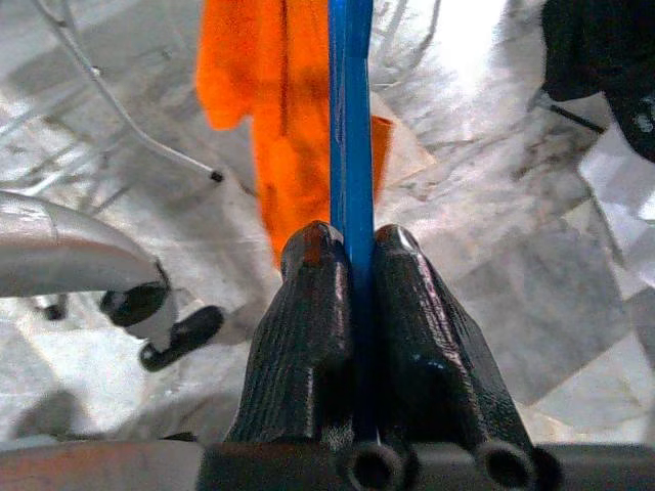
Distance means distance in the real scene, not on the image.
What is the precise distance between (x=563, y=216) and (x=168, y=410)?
991 mm

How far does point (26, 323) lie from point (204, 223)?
1.395 feet

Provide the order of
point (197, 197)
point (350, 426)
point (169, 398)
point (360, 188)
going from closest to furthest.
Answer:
point (350, 426) < point (360, 188) < point (169, 398) < point (197, 197)

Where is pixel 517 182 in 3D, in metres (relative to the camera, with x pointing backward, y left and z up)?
(-1.051, -0.477, 0.145)

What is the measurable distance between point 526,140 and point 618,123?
0.374m

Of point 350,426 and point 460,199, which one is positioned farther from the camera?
point 460,199

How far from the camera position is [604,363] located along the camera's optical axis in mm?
873

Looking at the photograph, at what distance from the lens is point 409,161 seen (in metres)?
1.078

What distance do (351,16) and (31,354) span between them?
1026 mm

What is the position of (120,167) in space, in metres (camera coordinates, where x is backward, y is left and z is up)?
(-1.052, 0.533, 0.185)

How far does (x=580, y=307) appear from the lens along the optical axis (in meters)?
0.920

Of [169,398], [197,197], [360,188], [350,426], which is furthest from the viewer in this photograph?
[197,197]

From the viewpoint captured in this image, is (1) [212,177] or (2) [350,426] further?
(1) [212,177]

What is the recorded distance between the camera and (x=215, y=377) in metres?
0.832

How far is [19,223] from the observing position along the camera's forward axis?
367 mm

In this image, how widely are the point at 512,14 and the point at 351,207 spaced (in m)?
1.545

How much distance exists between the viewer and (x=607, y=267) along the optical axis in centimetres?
95.8

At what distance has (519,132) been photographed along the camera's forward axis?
1120 mm

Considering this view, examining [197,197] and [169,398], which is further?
[197,197]

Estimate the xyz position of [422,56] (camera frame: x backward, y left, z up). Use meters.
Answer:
(-1.241, -0.278, 0.549)

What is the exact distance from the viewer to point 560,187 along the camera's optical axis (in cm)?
104.6

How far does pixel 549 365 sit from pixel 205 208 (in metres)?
0.847

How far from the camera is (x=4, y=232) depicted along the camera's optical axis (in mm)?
351
